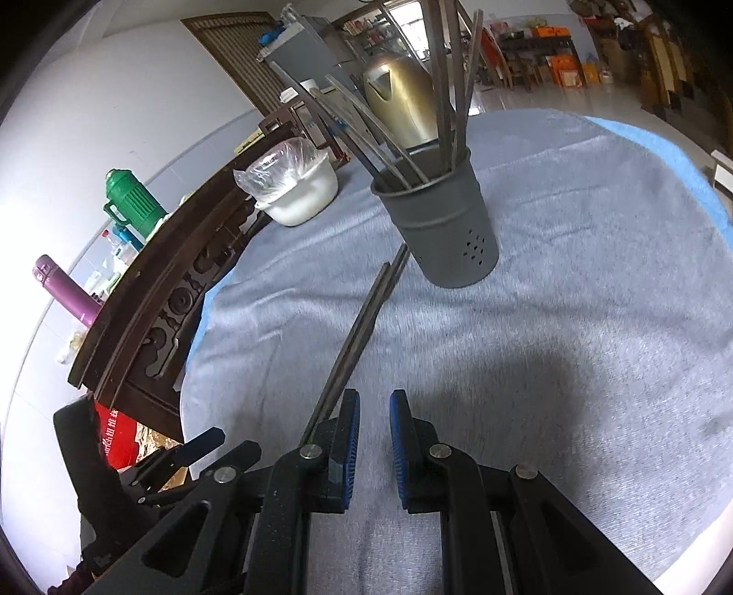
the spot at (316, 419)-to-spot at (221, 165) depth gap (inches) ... 52.5
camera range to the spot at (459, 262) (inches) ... 8.1
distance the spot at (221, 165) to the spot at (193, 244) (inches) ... 60.7
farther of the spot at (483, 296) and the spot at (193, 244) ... spot at (193, 244)
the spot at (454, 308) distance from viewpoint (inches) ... 8.5
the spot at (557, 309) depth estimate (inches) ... 6.6
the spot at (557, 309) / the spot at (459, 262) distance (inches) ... 3.3
